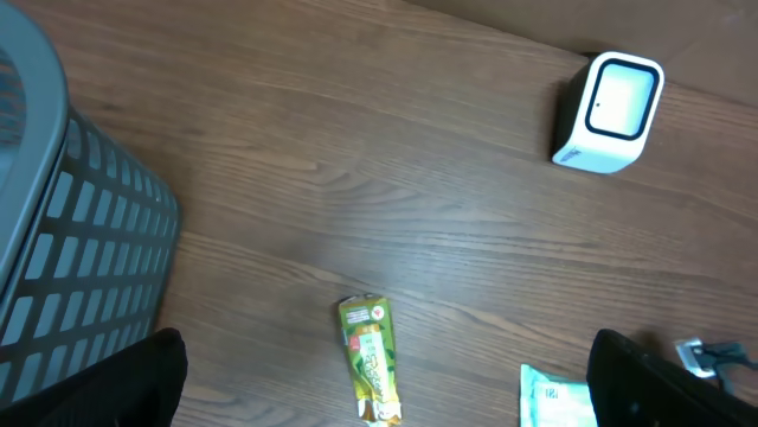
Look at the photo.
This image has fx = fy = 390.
Query: What's the distance from the claw tips to the grey basket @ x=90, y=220?
Result: about 251 mm
Query: Lateral offset, tool tip to the green packet @ x=364, y=308?
Result: left: 19 mm
Query: How far must I push the gripper forward so the fingertips line up with the green packet @ x=364, y=308?
Result: about 259 mm
